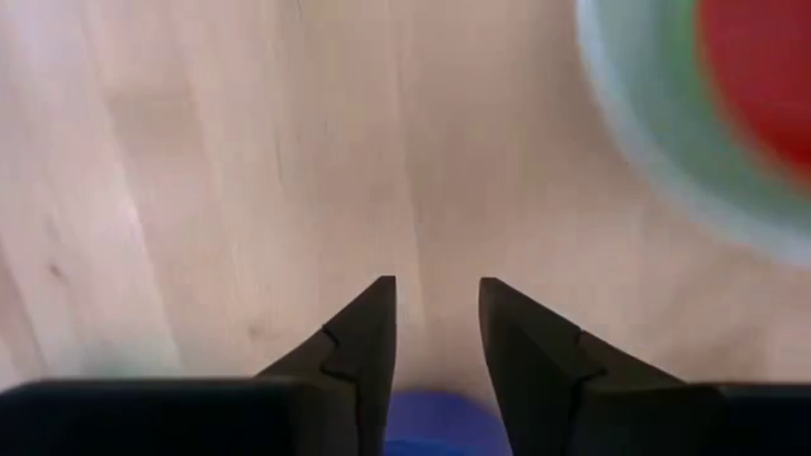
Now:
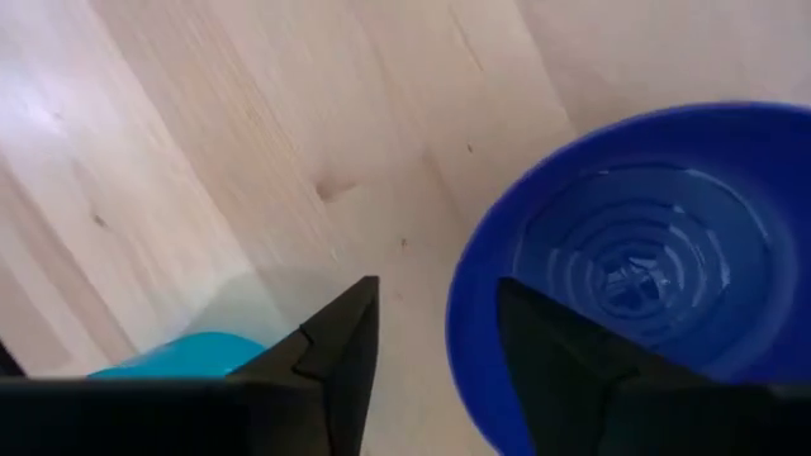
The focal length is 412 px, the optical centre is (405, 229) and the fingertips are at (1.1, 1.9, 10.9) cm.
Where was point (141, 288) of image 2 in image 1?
[73, 330]
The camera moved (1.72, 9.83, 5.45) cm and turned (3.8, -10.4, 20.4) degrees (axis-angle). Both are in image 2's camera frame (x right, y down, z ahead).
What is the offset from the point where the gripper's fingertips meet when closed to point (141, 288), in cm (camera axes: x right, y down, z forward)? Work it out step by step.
Match in image 1: (73, 330)
Lens distortion: small
Without the rotation = (73, 330) rotated by (-3.8, 10.4, -20.4) degrees = (227, 435)
Disparity in y = 435 − 288 = 147 px
Pixels from centre = 435 − 229 = 206 px
Depth = (focal length × move down − pixels from centre × move ahead) / disparity = (412 × 9.83 − 206 × 5.45) / 147 = (4049.96 − 1122.7) / 147 = 2927.26 / 147 = 19.9 cm
Right of the camera ≈ -12.9 cm
Down from the camera ≈ 2.9 cm
From the fingertips = (right, down, depth) − fingertips = (-12.9, 2.9, 19.9) − (1.1, 1.9, 10.9) = (-14.0, 1.0, 9.0) cm
Would closing now pinch that exact spot? no
